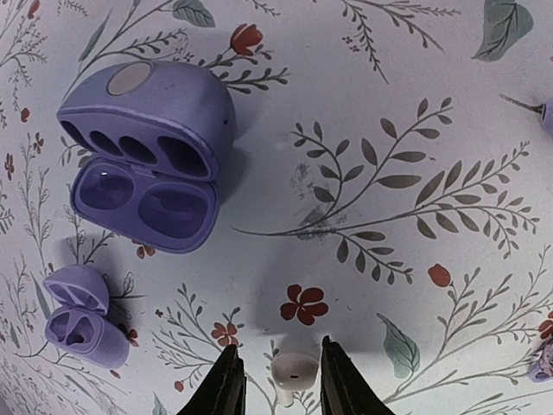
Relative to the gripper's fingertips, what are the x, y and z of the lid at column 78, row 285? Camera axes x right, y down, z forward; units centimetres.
[-8.4, -1.9, 0.6]
